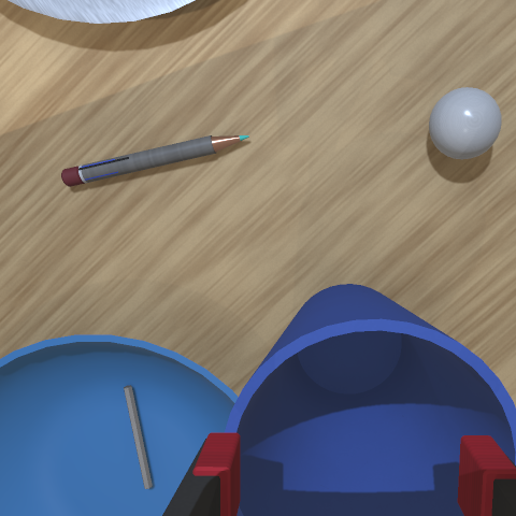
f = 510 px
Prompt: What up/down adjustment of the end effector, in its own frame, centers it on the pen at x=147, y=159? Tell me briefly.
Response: Offset is 7.6 cm up.

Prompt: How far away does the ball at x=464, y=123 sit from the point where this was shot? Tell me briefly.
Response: Around 20.2 cm.

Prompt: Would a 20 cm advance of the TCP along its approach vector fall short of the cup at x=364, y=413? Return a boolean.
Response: false

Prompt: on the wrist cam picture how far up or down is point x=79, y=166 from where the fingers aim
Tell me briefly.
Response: Target offset 7.3 cm up.

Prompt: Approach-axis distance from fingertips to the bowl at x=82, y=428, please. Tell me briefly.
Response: Something like 13.3 cm.

